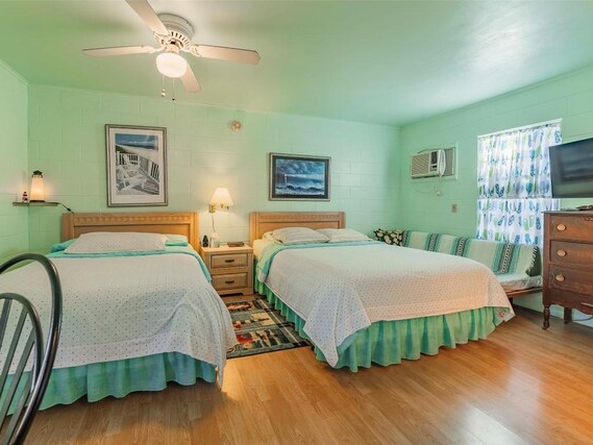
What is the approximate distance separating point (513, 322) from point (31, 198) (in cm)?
506

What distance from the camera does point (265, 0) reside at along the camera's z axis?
1949 millimetres

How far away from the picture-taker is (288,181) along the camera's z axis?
173 inches

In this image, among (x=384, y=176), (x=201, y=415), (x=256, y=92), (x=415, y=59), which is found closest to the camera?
(x=201, y=415)

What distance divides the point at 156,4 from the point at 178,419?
2460 millimetres

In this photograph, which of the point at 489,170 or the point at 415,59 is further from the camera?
the point at 489,170

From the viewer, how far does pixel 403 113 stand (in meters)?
4.28

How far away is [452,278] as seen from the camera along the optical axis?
2486mm

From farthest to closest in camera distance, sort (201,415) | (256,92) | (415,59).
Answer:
1. (256,92)
2. (415,59)
3. (201,415)

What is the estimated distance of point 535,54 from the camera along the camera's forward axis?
264 cm

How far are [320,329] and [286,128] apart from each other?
299 cm

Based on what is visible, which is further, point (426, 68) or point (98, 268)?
point (426, 68)

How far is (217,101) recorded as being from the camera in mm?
3785

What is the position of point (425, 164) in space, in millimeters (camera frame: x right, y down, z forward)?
(1808, -821, 4473)

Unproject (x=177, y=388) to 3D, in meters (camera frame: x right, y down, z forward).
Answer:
(-0.75, 1.04, 1.95)

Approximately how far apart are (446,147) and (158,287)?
3978 mm

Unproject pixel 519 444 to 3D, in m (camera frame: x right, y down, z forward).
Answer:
(1.08, 1.08, 1.56)

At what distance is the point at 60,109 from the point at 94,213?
1163mm

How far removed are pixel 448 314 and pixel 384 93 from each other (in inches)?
94.4

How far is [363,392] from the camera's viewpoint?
6.45 ft

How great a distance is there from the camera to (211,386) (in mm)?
1991

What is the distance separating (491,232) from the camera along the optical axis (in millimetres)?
3758

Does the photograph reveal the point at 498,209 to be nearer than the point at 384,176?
Yes
